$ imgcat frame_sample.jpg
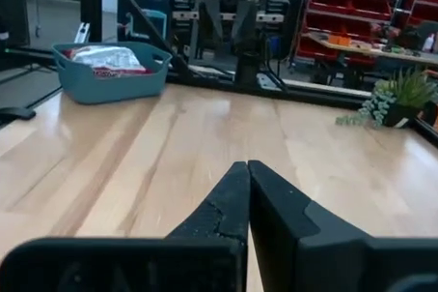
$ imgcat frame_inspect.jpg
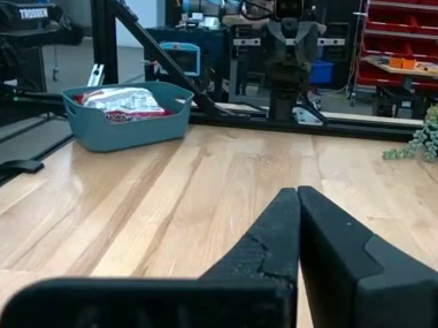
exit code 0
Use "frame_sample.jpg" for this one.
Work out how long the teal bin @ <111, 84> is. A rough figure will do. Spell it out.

twenty centimetres

